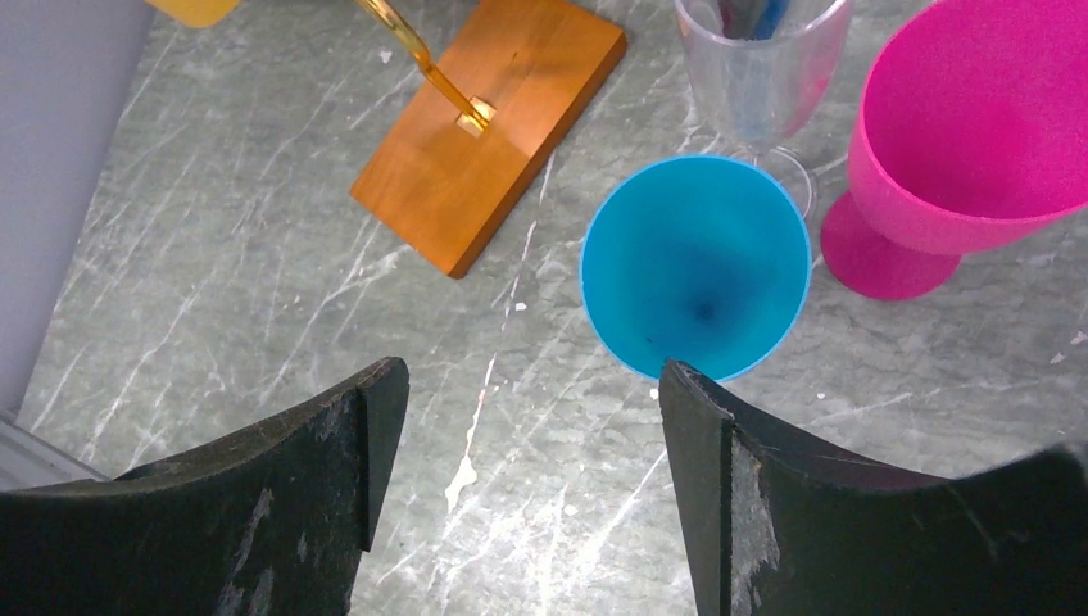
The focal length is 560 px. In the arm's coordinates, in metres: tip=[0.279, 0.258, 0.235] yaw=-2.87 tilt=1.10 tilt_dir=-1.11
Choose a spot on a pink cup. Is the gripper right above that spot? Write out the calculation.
Pink cup: at (969, 141)
Where the gripper would land: (664, 399)
Offset right in the picture ≈ 0.150 m
Offset up in the picture ≈ 0.106 m
Picture right, in the arm's axes = (cos(yaw), sin(yaw)) = (cos(-2.87), sin(-2.87)) = (-0.963, -0.268)
Picture up, in the arm's axes = (-sin(yaw), cos(yaw)) = (0.268, -0.963)
Move = offset right · picture right + offset up · picture up = 0.150 · (-0.963, -0.268) + 0.106 · (0.268, -0.963) = (-0.116, -0.142) m
New position = tip + move = (0.279, 0.258) + (-0.116, -0.142) = (0.163, 0.116) m
Distance to move = √((-0.116)² + (-0.142)²) = 0.183 m
Lined up (within 0.02 m)? 0.183 ≥ 0.02, so no
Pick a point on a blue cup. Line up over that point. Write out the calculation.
Blue cup: at (697, 250)
Where the gripper would land: (664, 399)
Offset right in the picture ≈ 0.034 m
Offset up in the picture ≈ 0.066 m
Picture right, in the arm's axes = (cos(yaw), sin(yaw)) = (cos(-2.87), sin(-2.87)) = (-0.963, -0.268)
Picture up, in the arm's axes = (-sin(yaw), cos(yaw)) = (0.268, -0.963)
Move = offset right · picture right + offset up · picture up = 0.034 · (-0.963, -0.268) + 0.066 · (0.268, -0.963) = (-0.015, -0.073) m
New position = tip + move = (0.279, 0.258) + (-0.015, -0.073) = (0.264, 0.185) m
Distance to move = √((-0.015)² + (-0.073)²) = 0.075 m
Lined up already (within 0.02 m)? 0.075 ≥ 0.02, so no
